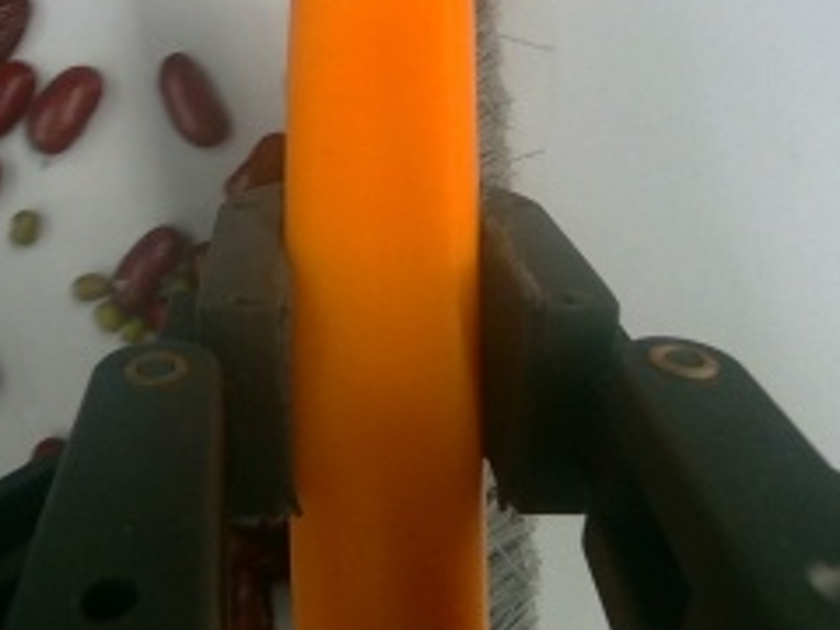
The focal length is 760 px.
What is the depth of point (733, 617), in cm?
4.7
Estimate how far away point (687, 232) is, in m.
0.159
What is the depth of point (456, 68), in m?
0.075
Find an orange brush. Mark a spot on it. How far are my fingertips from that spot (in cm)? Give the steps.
Where the fingertips would meet: pixel (376, 317), depth ≈ 11.2 cm
Orange brush: pixel (383, 127), depth ≈ 7.3 cm
Forward = object depth − fingertip depth = 7.3 − 11.2 = -3.9 cm
Right of the fingertips ≈ -0.3 cm
Down from the fingertips ≈ -2.1 cm
Total distance = √(forward² + right² + down²) = √((-3.9)² + (-0.3)² + (-2.1)²) = 4.4 cm
